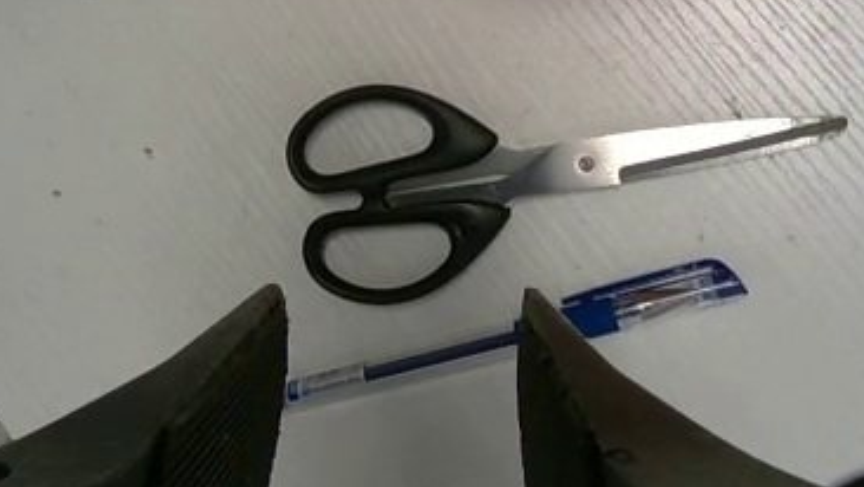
1. To get my fingers lined up with the blue pen at 605,310, which way and how far do I move sideways?
A: 5 cm left
B: 5 cm right
B
2. Along the gripper's forward direction, how far do the fingertips have left to the blue pen at 605,310?
A: 6 cm
B: 9 cm
A
3. What is the projected distance from the fingertips to the scissors along the approach direction?
A: 9 cm
B: 6 cm
C: 4 cm
D: 14 cm
A
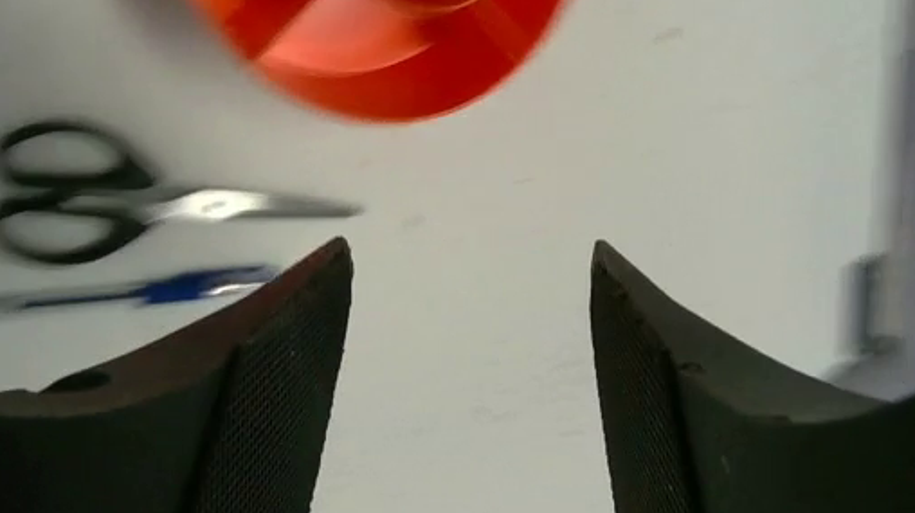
4. To get my fingers lined up with the blue pen, which way and how far do I move sideways?
A: 14 cm right
B: 14 cm left
B
5. Along the gripper's forward direction, how far do the fingertips have left to the scissors?
A: 5 cm
B: 11 cm
C: 7 cm
B
6. What is the projected distance from the fingertips to the blue pen along the approach direction?
A: 25 cm
B: 9 cm
C: 6 cm
D: 15 cm
B
